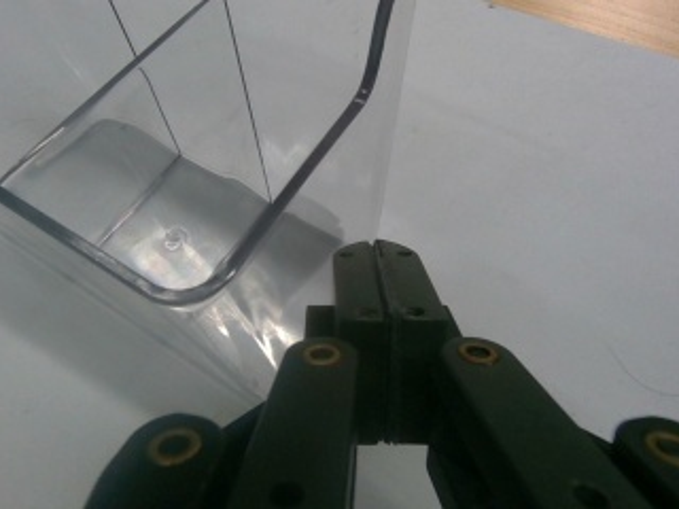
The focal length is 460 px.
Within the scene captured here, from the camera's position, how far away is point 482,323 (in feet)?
0.473

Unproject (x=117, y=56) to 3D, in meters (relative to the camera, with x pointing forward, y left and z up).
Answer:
(0.199, 0.097, 0.087)

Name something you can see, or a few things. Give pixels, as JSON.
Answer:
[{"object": "clear box", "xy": [168, 179]}]

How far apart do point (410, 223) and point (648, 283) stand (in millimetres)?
78

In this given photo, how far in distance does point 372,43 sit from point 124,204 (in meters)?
0.123

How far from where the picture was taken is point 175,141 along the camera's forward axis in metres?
0.177

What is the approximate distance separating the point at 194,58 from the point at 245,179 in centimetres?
7.0

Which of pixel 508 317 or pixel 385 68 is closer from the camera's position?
pixel 508 317

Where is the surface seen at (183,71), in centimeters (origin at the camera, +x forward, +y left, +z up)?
(19.4, 6.6, 7.8)

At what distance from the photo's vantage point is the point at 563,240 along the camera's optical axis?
6.18 inches

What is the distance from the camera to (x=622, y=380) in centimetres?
13.7

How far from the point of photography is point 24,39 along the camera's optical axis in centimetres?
20.5

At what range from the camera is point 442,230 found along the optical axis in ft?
0.521

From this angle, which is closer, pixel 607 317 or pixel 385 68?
pixel 607 317

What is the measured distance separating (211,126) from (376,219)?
0.076m

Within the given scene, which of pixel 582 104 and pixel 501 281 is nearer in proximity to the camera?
pixel 501 281

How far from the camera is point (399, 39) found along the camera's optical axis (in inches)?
7.93

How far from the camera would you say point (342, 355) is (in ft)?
0.233
